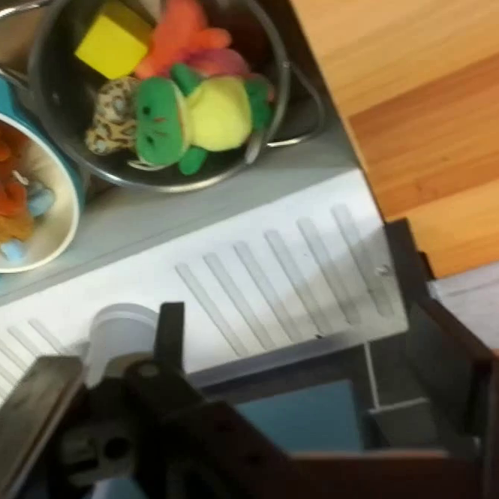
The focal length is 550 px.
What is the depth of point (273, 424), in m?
0.279
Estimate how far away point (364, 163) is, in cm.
25.6
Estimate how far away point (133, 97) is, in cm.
29.2
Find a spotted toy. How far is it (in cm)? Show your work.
Pixel: (115, 113)
Edge pixels: (109, 154), (113, 80)
Apparent size = sqrt((113 - 109)**2 + (154 - 80)**2) = 74 px
Physical size ~ 4.0 cm
Depth = focal length * physical size / apparent size = 550 * 4.0 / 74 = 29.7 cm
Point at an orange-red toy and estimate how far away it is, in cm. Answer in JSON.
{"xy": [178, 33], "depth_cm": 28.6}
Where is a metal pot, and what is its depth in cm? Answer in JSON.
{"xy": [64, 113], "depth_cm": 30.1}
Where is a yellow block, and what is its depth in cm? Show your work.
Pixel: (115, 40)
Edge pixels: (90, 24), (141, 59)
Apparent size = sqrt((141 - 90)**2 + (59 - 24)**2) = 62 px
Physical size ~ 3.1 cm
Depth = focal length * physical size / apparent size = 550 * 3.1 / 62 = 27.5 cm
